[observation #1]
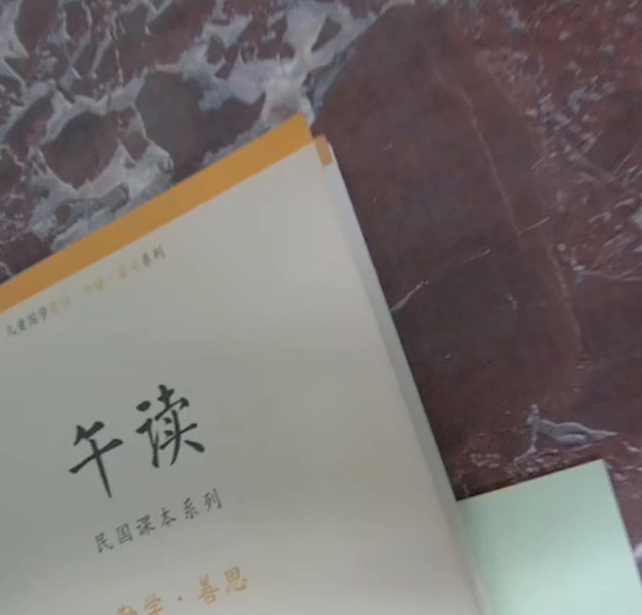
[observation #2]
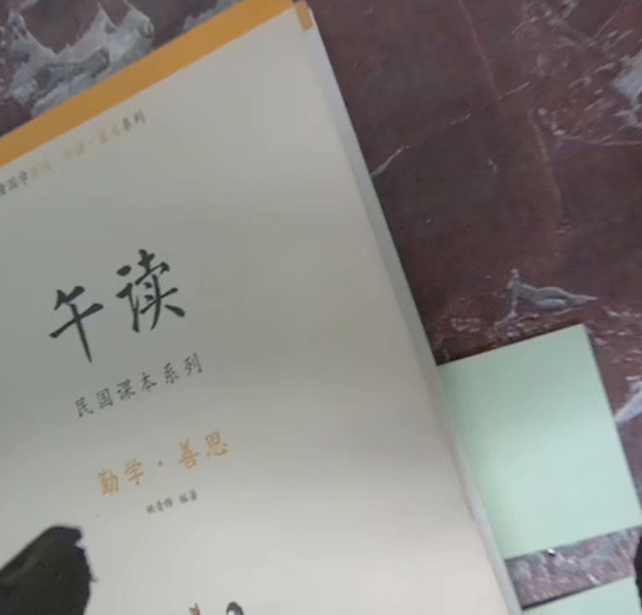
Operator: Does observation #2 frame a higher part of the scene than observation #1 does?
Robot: no
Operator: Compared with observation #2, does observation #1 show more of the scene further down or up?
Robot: up
